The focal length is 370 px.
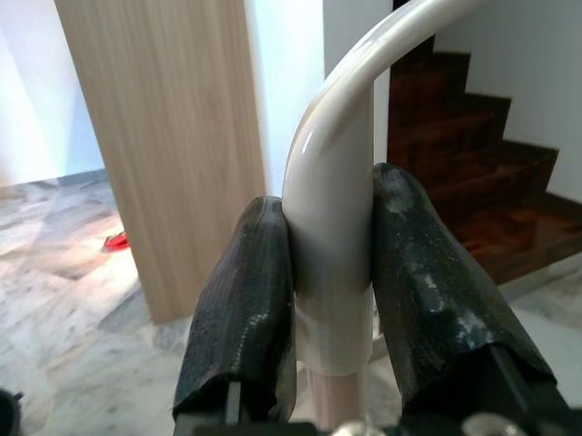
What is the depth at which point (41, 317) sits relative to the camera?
4.194 ft

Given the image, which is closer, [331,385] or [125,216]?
[331,385]

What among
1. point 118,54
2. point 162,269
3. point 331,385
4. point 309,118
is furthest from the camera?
point 162,269

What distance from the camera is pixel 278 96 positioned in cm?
88.0

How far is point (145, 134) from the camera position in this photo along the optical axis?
0.979m

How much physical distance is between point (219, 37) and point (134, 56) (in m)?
0.222

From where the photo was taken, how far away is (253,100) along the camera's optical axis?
3.452 ft

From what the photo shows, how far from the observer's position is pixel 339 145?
7.0cm

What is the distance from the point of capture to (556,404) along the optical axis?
0.077m

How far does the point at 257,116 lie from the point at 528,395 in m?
1.052

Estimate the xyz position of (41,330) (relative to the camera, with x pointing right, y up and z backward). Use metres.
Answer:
(-0.838, -0.398, -1.219)

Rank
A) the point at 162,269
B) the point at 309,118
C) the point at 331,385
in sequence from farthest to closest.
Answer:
the point at 162,269
the point at 331,385
the point at 309,118

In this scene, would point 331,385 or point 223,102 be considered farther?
point 223,102

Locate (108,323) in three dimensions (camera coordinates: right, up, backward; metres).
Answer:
(-0.613, -0.377, -1.220)

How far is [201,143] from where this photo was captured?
41.01 inches

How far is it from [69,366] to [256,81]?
982 mm

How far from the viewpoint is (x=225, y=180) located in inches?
43.60

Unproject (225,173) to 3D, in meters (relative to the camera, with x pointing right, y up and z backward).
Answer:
(-0.200, 0.115, -1.098)

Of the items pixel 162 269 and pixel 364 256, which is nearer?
pixel 364 256

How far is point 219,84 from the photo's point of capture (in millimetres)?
1005

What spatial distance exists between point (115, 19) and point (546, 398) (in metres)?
1.057

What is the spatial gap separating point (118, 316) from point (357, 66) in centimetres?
138.6
